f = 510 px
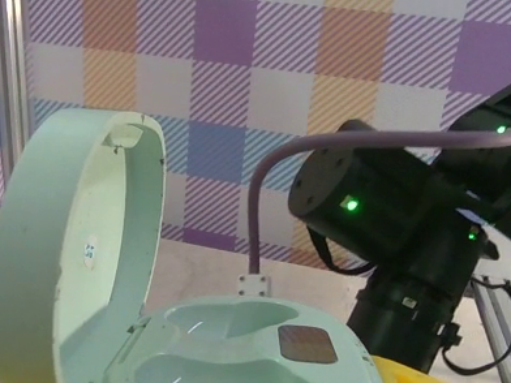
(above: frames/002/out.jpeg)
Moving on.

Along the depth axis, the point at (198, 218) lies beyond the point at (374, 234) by 527 millimeters.
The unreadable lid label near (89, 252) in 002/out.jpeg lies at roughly 85 millimeters from the camera.
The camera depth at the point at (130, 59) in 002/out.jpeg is 760 millimeters.
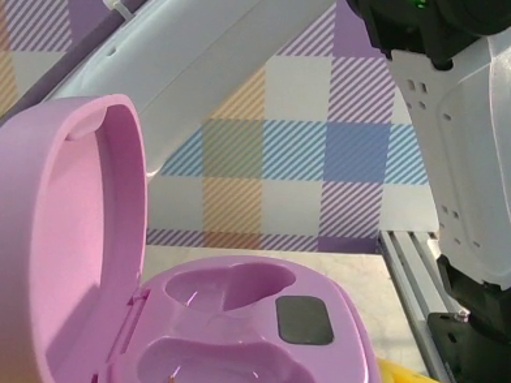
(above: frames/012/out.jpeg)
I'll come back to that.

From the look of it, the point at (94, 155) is 89 millimeters from the camera.
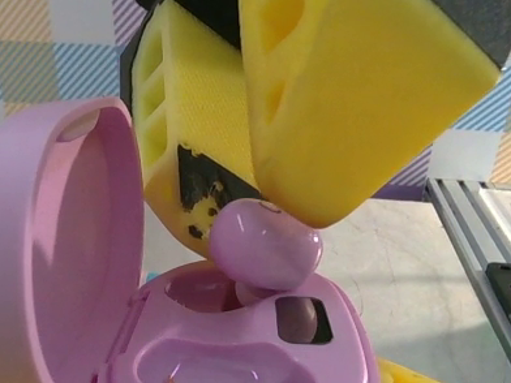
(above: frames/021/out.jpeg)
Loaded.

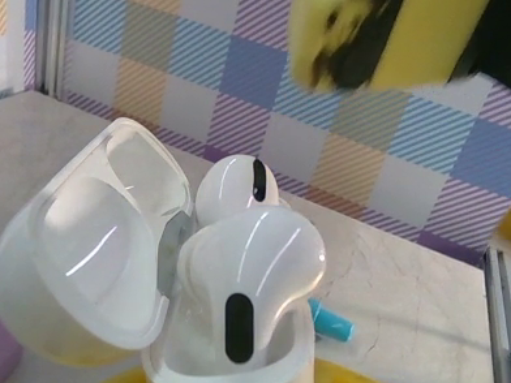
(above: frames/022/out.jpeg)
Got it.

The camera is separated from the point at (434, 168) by 711 millimeters.
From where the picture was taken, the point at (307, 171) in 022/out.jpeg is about 775 millimeters away.
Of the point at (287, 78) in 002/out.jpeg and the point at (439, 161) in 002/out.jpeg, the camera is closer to the point at (439, 161) in 002/out.jpeg.
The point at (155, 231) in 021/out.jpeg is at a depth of 577 millimeters.
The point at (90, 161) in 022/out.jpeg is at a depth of 76 millimeters.
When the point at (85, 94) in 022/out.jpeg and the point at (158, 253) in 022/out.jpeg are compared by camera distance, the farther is the point at (85, 94) in 022/out.jpeg.
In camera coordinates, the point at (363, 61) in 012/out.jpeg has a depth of 685 millimeters.
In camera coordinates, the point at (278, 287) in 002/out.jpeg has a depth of 653 millimeters.
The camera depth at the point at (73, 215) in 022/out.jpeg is 64 millimeters.
